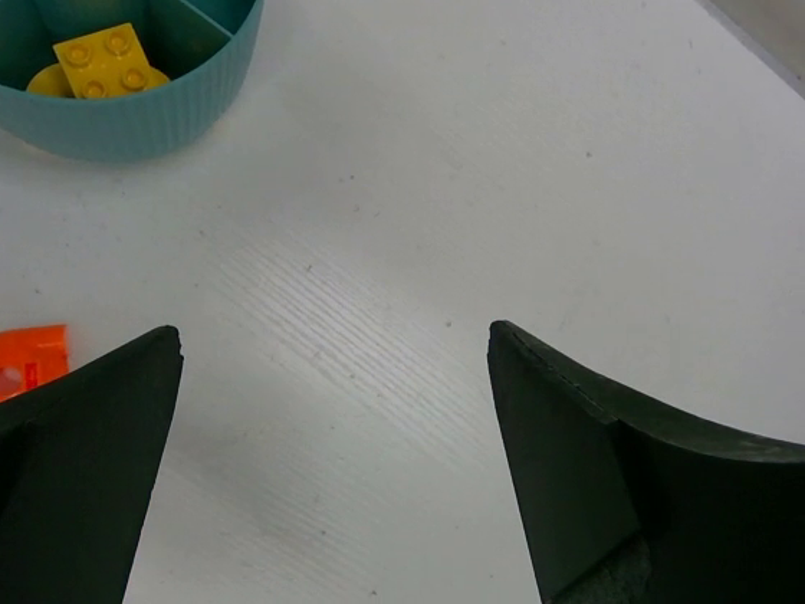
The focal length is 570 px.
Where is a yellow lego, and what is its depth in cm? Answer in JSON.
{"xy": [107, 65], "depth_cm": 22.5}
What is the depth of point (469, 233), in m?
0.34
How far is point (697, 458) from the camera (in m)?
0.06
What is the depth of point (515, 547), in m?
0.32
